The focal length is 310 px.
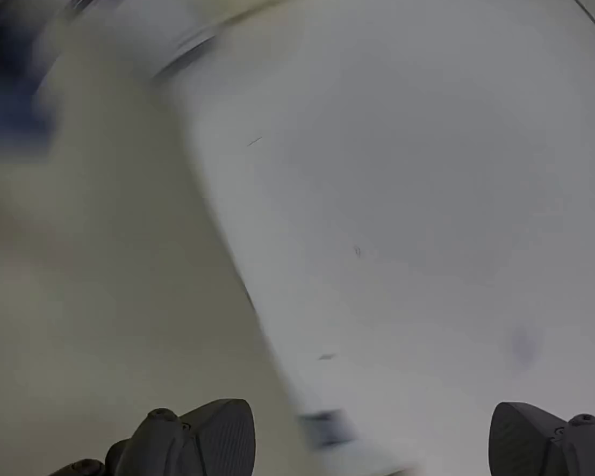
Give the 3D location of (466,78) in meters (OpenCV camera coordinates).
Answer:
(0.731, -0.770, 1.149)

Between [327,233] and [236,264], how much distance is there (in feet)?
1.226

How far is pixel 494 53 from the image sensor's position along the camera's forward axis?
1132mm

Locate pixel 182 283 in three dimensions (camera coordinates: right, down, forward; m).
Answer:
(-0.290, 0.105, 0.733)

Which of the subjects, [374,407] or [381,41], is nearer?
[374,407]

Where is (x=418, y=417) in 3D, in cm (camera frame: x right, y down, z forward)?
(47.2, 75.1, 104.8)

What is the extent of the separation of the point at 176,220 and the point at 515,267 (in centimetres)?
126.7

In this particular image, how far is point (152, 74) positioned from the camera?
3.064 feet

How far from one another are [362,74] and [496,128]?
2.129ft

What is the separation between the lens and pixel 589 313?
3.050 ft

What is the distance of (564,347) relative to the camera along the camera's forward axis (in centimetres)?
94.3

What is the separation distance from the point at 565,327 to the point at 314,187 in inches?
50.95

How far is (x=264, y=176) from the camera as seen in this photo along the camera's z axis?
4.129 ft

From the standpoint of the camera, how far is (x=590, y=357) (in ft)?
2.932

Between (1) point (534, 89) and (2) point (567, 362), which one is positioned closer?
(2) point (567, 362)

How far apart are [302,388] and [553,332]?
3.768ft

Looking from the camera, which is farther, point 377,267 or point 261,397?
point 377,267

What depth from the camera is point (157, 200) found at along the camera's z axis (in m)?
0.755

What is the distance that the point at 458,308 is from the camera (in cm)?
107.3

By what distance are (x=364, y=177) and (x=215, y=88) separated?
2.759 feet

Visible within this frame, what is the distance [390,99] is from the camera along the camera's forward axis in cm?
120.3
